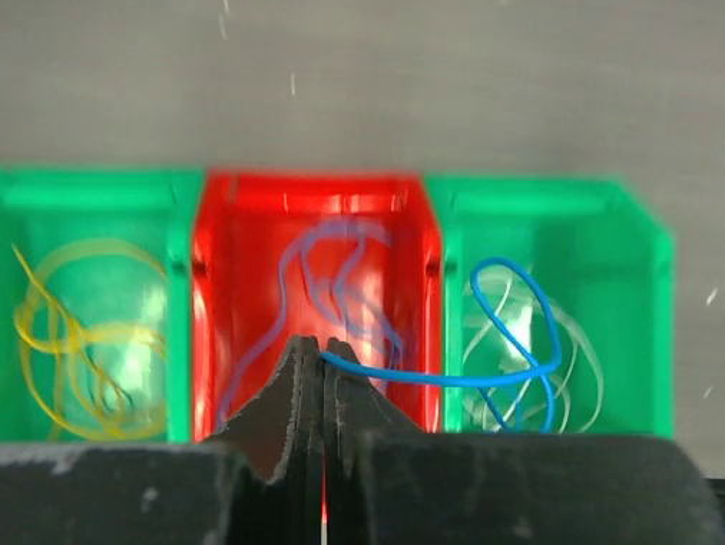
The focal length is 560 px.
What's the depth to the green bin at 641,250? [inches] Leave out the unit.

11.9

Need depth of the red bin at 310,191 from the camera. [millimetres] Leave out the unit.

308

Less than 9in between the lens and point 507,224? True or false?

False.

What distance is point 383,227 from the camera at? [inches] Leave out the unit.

13.5

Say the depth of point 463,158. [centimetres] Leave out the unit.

36.2

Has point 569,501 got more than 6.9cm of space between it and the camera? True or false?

False.

